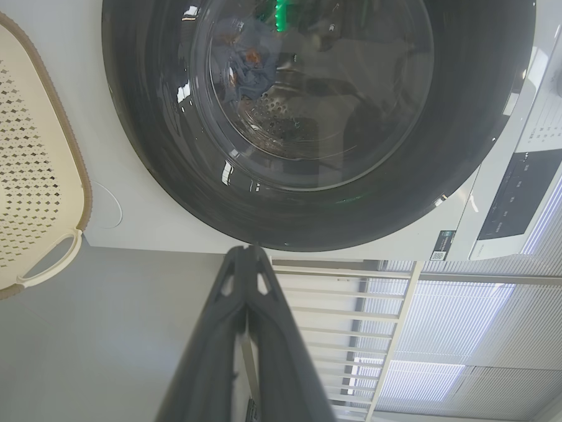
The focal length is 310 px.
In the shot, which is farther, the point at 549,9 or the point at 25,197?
the point at 25,197

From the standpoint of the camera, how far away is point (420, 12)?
0.32 metres

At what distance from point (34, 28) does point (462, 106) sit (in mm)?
528

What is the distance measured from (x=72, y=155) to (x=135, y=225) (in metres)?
0.17

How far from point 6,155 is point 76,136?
99mm

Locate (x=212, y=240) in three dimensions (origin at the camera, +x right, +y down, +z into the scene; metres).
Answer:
(-0.120, 0.052, 0.532)

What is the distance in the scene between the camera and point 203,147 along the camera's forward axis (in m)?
0.42

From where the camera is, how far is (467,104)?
0.33 metres

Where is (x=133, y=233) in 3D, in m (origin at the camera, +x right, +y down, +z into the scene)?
(-0.269, 0.042, 0.538)

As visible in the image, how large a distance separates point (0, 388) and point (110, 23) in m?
0.55

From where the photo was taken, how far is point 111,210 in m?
0.51

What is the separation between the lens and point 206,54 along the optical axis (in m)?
0.36

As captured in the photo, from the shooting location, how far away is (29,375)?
18.59 inches

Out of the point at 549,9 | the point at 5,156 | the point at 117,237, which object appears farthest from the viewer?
the point at 117,237

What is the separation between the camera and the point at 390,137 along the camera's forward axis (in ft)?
1.32

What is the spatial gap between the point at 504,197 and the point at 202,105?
0.44m

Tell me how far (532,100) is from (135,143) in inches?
19.08

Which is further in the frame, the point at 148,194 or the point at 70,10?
the point at 148,194

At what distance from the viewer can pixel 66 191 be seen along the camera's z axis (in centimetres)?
42.5

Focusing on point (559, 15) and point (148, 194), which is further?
point (148, 194)

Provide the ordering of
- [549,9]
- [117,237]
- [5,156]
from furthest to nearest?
[117,237] > [5,156] > [549,9]

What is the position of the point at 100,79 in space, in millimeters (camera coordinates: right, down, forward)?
(-241, -177, 380)

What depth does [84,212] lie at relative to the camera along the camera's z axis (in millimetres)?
432
